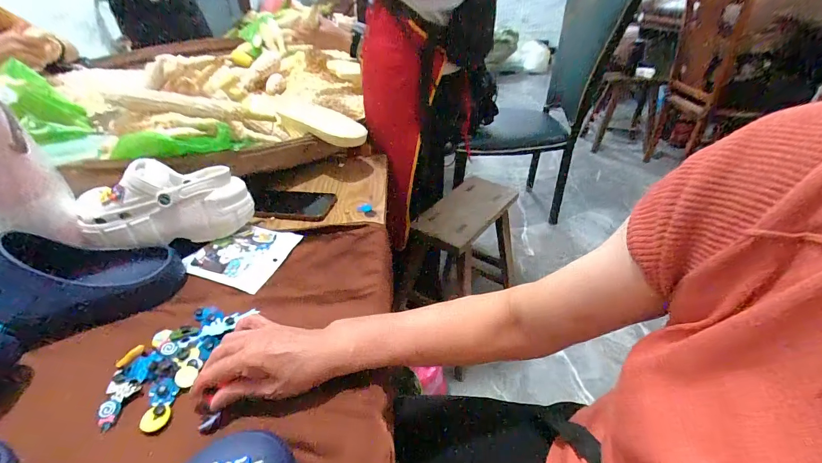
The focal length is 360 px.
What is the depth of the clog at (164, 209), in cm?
52.3
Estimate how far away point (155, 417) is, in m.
0.34
